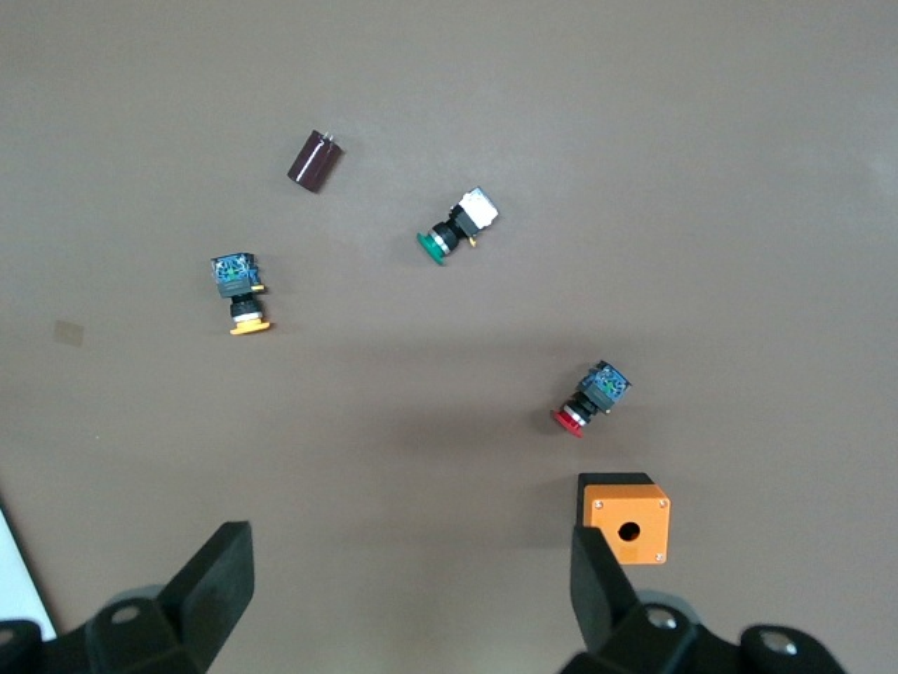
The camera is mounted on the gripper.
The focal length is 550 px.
Before I pick it up, is the purple capacitor at (316,160) wider than 79 mm? Reply YES or NO.
Answer: NO
length the purple capacitor at (316,160) please
Measure in mm.
Answer: 54 mm
Estimate how far from the lens the purple capacitor at (316,160) is. Measure in mm.
Answer: 513 mm
